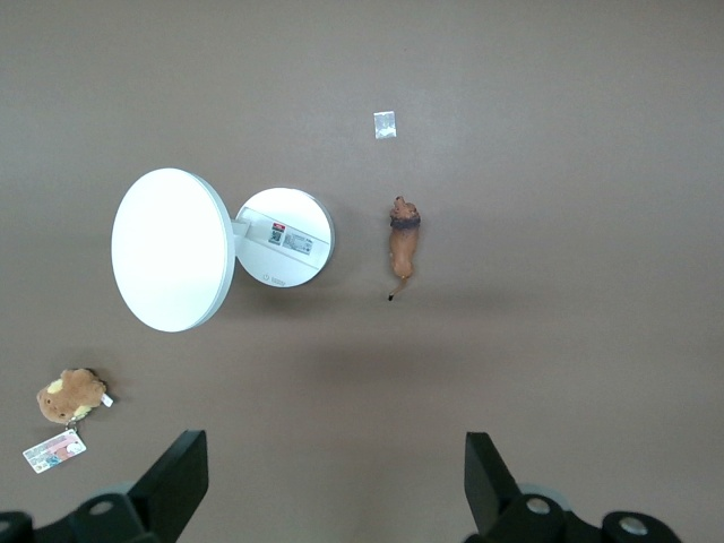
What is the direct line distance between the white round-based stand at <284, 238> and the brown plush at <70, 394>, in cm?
35.9 cm
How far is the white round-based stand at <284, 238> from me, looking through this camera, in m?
The depth is 0.520 m.
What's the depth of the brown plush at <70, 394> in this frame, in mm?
Somewhere near 572 mm.
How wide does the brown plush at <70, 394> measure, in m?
About 0.059 m across.
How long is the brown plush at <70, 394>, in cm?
I'd put the brown plush at <70, 394> at 8.4 cm.
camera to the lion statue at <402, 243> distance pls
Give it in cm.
Roughly 48.7 cm from the viewpoint.
